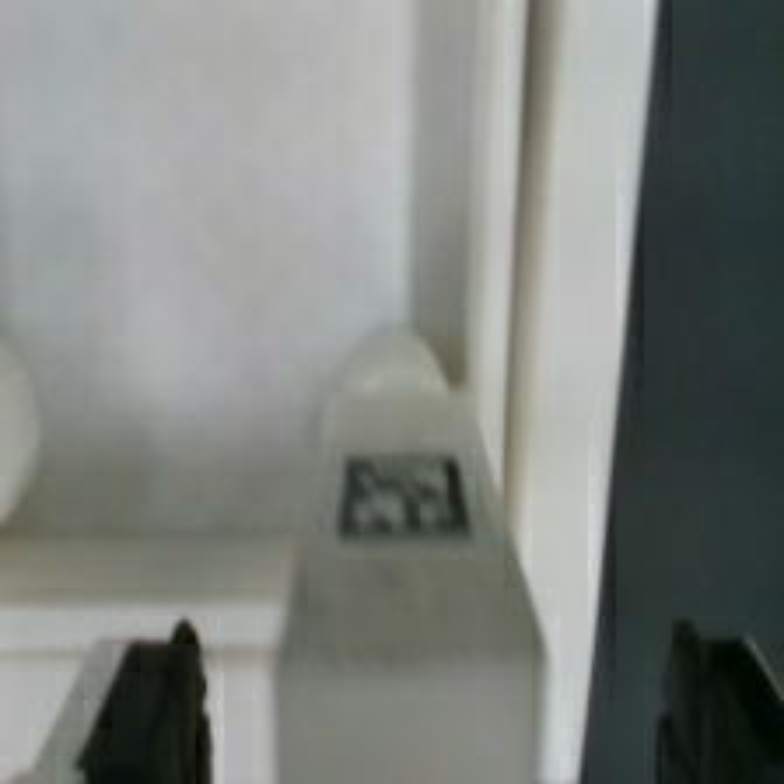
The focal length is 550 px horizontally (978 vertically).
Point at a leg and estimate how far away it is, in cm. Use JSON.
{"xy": [414, 526], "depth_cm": 8.8}
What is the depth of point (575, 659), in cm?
14.1
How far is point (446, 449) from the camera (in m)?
0.104
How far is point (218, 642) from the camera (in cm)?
13.7
